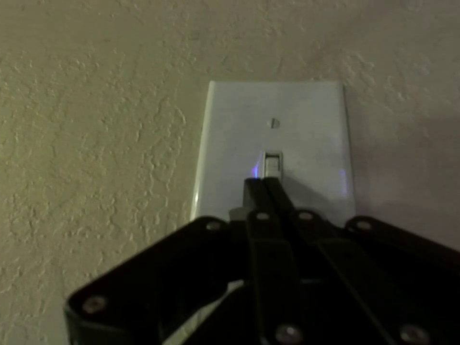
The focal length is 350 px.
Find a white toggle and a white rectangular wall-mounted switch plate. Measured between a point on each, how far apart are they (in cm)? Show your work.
White toggle: at (272, 166), depth ≈ 18.7 cm
White rectangular wall-mounted switch plate: at (277, 138), depth ≈ 19.9 cm
Gap across the image ≈ 1.7 cm
Depth gap = 19.9 - 18.7 = 1.2 cm
Straight-line distance = √(gap across the image² + depth gap²) = √(1.7² + 1.2²) = 2.1 cm
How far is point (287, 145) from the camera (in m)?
0.20
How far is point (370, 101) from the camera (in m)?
0.20
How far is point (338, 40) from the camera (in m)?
0.23
